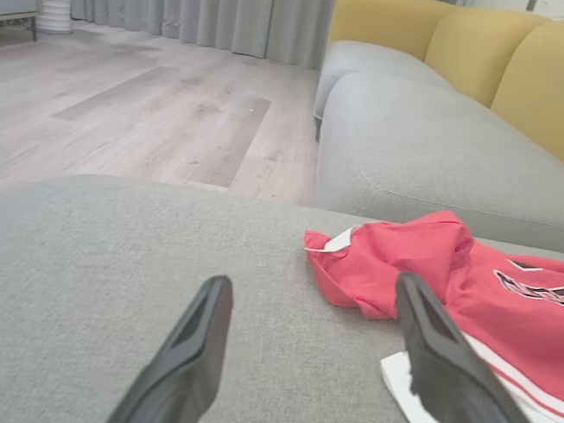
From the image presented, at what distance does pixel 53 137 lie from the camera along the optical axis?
1483 millimetres

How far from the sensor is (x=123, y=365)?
0.242 meters

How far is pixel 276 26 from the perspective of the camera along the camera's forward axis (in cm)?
365.5

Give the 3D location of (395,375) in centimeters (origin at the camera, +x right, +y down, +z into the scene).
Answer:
(7.1, 10.4, 25.4)

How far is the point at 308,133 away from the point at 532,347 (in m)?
1.843

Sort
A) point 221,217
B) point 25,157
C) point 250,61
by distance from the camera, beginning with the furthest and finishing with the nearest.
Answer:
point 250,61, point 25,157, point 221,217

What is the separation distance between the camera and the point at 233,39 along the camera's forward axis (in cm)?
372.1

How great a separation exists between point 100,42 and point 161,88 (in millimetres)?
1170

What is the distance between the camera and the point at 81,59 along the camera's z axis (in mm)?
2539

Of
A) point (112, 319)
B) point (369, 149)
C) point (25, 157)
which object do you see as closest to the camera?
point (112, 319)

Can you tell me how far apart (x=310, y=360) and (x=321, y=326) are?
0.110 ft

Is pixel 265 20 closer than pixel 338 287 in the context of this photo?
No

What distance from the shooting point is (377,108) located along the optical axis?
1062 mm

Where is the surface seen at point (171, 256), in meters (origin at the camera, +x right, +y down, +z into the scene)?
(-0.089, 0.037, 0.345)

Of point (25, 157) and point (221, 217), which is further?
point (25, 157)

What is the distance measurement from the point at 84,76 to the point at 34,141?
926mm

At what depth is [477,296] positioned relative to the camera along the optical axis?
0.917 ft

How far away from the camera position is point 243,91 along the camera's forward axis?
2557mm

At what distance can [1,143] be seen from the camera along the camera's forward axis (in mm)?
1375

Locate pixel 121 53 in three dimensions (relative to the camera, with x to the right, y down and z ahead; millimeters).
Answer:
(-1030, -1012, 2873)

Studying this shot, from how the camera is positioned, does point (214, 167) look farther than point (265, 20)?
No

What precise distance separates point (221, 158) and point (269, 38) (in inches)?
97.67

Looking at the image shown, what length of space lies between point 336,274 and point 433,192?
1.366 feet
